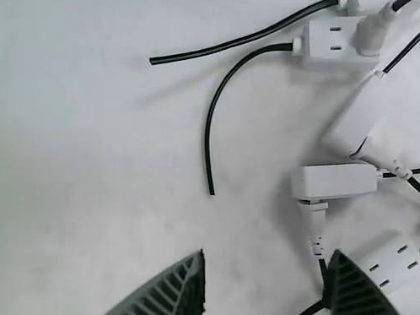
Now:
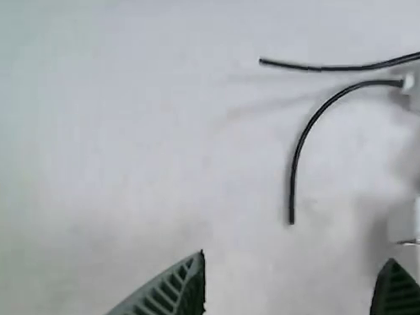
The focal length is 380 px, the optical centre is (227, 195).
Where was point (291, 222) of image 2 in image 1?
[212, 193]
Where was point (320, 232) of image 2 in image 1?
[237, 198]
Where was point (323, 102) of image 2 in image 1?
[223, 76]
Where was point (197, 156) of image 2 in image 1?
[121, 149]
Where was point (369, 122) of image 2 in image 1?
[268, 88]
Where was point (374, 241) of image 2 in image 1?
[281, 196]
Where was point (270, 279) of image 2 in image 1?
[202, 244]
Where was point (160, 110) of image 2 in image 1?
[76, 109]
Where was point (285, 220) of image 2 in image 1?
[207, 192]
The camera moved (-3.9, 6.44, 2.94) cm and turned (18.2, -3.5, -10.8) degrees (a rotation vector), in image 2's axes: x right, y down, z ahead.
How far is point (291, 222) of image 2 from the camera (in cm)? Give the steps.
Same point in image 1: (212, 193)
Lens distortion: small
Corrected for the turn = (212, 193) rotated by (-18.2, 3.5, 10.8) degrees = (224, 316)
Disparity in y = 316 - 222 = 94 px
Pixels from centre = 316 - 195 = 121 px
Depth = (focal length * move down - pixels from centre * move ahead) / disparity = (380 * 6.44 - 121 * 2.94) / 94 = (2447.2 - 355.74) / 94 = 2091.46 / 94 = 22.2 cm
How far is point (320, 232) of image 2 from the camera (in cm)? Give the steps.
Same point in image 1: (237, 198)
Lens distortion: small
Corrected for the turn = (237, 198) rotated by (-18.2, 3.5, 10.8) degrees = (249, 327)
Disparity in y = 327 - 232 = 95 px
Pixels from centre = 327 - 195 = 132 px
Depth = (focal length * move down - pixels from centre * move ahead) / disparity = (380 * 6.44 - 132 * 2.94) / 95 = (2447.2 - 388.08) / 95 = 2059.12 / 95 = 21.7 cm
